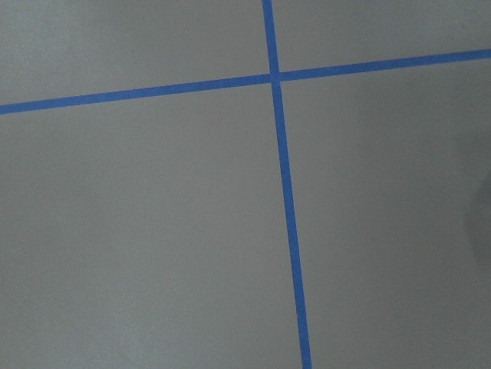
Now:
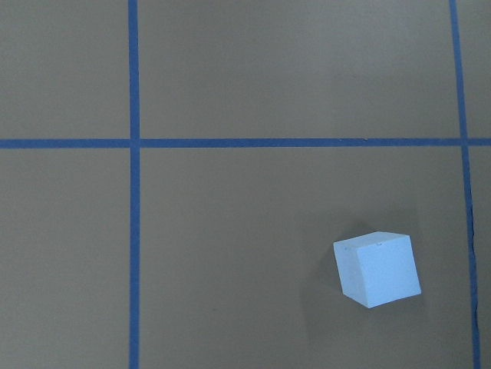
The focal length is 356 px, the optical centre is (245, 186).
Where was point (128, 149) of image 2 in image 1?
[269, 84]
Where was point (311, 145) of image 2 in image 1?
[462, 57]
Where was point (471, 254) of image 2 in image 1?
out of view
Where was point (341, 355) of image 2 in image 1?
out of view
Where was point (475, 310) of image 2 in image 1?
out of view
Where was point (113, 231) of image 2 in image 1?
[264, 166]
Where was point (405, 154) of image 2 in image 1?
out of view
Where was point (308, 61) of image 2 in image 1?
out of view
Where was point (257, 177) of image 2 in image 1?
[405, 98]
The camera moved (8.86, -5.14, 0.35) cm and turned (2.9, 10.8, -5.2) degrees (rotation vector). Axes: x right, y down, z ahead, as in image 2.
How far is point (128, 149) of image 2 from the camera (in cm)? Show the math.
In image 1: (269, 84)
Lens distortion: small
Corrected for the turn = (269, 84) rotated by (-2.9, -10.8, 5.2) degrees = (210, 103)
Parallax in x = 210 - 128 = 82 px
Pixels from centre = 210 - 245 = -35 px
Depth = (focal length * move right - pixels from centre * move ahead) / parallax = (356 * 8.86 - (-35) * 0.35) / 82 = (3154.16 - (-12.25)) / 82 = 3166.41 / 82 = 38.6 cm
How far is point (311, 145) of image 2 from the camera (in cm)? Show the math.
In image 1: (462, 57)
Lens distortion: small
Corrected for the turn = (462, 57) rotated by (-2.9, -10.8, 5.2) degrees = (385, 103)
Parallax in x = 385 - 311 = 74 px
Pixels from centre = 385 - 245 = 140 px
Depth = (focal length * move right - pixels from centre * move ahead) / parallax = (356 * 8.86 - 140 * 0.35) / 74 = (3154.16 - 49) / 74 = 3105.16 / 74 = 42.0 cm
